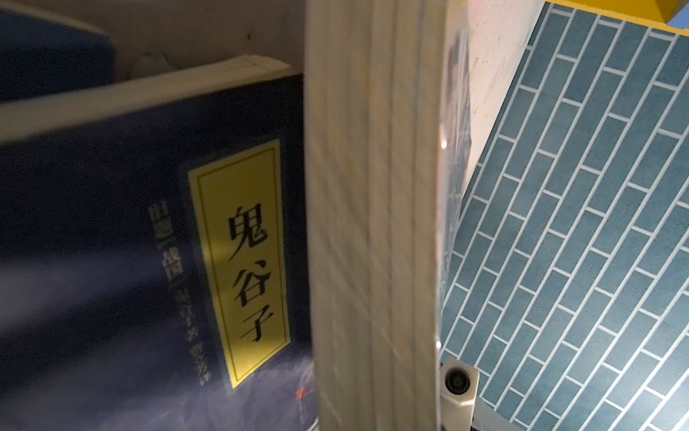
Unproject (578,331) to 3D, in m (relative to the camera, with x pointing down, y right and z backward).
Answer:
(0.220, 0.478, -0.614)

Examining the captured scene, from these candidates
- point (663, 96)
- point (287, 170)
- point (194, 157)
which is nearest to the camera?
point (194, 157)

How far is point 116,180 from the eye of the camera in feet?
0.238

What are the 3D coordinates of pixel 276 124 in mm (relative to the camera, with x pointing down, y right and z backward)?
(-24, -19, -101)

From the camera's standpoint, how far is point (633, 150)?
549 mm

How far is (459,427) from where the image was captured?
25.1 cm

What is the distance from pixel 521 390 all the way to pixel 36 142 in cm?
85.4

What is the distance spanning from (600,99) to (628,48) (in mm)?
82

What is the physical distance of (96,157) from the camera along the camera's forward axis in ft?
0.224

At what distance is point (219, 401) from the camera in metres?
0.130

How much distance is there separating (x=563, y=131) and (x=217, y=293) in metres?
0.694

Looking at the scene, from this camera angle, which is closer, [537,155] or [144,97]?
[144,97]

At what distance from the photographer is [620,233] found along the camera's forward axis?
22.32 inches

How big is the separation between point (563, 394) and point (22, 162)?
2.821 feet

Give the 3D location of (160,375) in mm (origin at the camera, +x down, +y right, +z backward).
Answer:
(44, -54, -101)

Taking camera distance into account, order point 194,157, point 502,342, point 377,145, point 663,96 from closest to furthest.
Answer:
point 377,145 < point 194,157 < point 663,96 < point 502,342

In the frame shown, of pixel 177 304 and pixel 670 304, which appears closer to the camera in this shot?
pixel 177 304

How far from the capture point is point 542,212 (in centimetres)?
63.2

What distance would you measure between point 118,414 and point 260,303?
49 mm

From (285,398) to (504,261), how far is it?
627 millimetres

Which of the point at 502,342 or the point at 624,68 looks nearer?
the point at 624,68

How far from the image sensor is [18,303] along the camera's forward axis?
6.6 cm

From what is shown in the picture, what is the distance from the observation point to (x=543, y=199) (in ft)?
2.065
